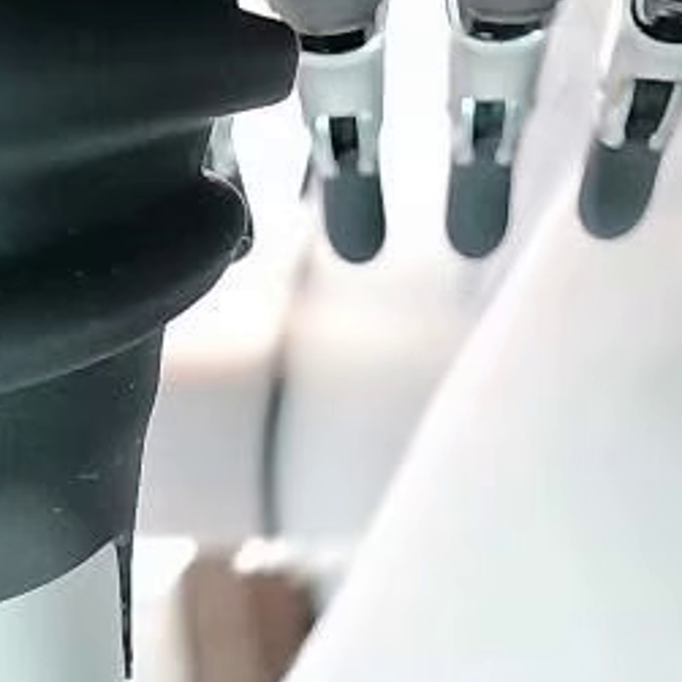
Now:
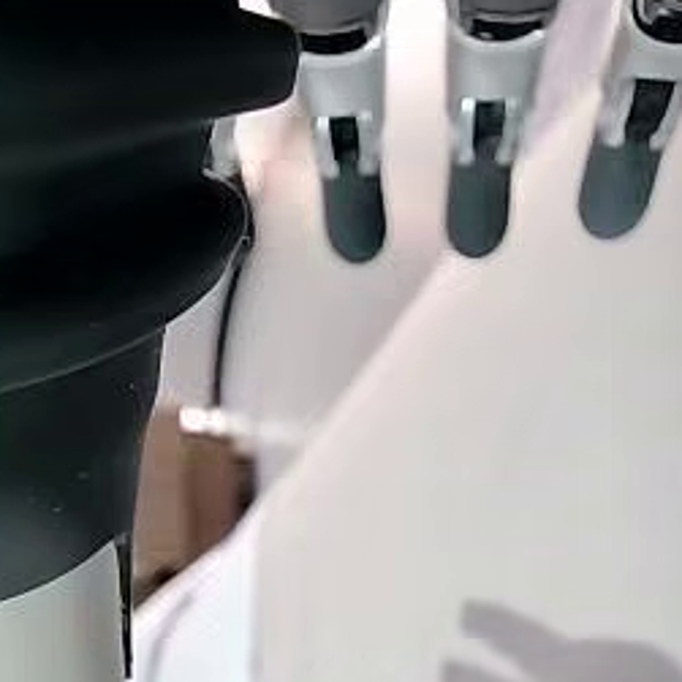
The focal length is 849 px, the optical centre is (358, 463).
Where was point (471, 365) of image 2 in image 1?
[410, 477]
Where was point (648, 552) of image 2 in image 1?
[562, 637]
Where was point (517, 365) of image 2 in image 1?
[445, 475]
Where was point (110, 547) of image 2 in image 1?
on the gripper
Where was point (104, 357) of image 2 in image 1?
on the gripper
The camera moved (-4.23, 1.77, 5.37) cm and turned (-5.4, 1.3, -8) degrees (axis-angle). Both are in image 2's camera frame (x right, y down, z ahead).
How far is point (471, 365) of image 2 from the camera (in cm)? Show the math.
Match in image 1: (410, 477)
Lens distortion: small
With the camera's turn undone = (410, 477) rotated by (5.4, -1.3, 8) degrees = (394, 403)
Disparity in x = 394 - 471 = -77 px
Pixels from centre = 394 - 358 = 36 px
Depth = (focal length × move right - pixels from centre × move ahead) / disparity = (849 × (-4.23) - 36 × 5.37) / (-77) = (-3591.27 - 193.32) / (-77) = -3784.59 / (-77) = 49.2 cm
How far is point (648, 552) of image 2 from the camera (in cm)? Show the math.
Match in image 1: (562, 637)
Lens distortion: small
With the camera's turn undone = (562, 637) rotated by (5.4, -1.3, 8) degrees = (519, 579)
Disparity in x = 519 - 648 = -129 px
Pixels from centre = 519 - 358 = 161 px
Depth = (focal length × move right - pixels from centre × move ahead) / disparity = (849 × (-4.23) - 161 × 5.37) / (-129) = (-3591.27 - 864.57) / (-129) = -4455.84 / (-129) = 34.5 cm
